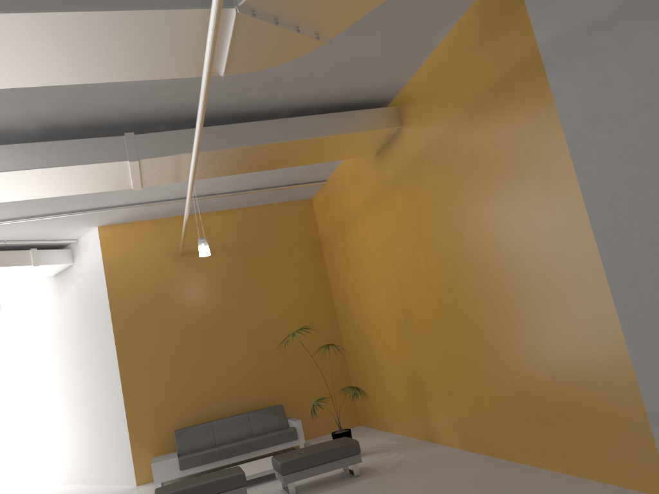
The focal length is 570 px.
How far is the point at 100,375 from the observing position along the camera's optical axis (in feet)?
33.7

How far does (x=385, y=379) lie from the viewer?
30.1ft

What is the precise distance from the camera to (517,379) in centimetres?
577

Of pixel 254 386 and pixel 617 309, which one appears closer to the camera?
pixel 617 309

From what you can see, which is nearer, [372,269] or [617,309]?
[617,309]

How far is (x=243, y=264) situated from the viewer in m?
10.8

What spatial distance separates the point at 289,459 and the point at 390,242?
3249 millimetres

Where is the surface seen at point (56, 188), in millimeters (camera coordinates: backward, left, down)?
(-6612, 3158, -682)

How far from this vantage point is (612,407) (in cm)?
459

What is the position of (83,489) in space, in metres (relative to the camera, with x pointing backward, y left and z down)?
(-10.30, 4.44, 4.38)

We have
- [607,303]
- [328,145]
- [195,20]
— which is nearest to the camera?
[195,20]

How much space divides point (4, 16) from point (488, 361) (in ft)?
17.6

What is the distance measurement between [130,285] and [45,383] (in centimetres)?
372

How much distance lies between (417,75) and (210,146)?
8.39 ft

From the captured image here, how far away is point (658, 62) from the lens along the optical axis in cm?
417

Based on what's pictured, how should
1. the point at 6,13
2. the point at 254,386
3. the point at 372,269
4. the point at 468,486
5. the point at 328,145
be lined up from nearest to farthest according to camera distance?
the point at 6,13
the point at 468,486
the point at 328,145
the point at 372,269
the point at 254,386

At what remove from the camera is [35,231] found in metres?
9.72

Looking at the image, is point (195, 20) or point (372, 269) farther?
point (372, 269)

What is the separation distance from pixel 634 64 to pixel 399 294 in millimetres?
4588

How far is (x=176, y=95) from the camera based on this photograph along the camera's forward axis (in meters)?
6.05

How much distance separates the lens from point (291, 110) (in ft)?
23.1

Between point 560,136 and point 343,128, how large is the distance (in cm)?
299

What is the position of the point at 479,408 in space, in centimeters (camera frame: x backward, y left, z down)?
(-654, -172, 185)
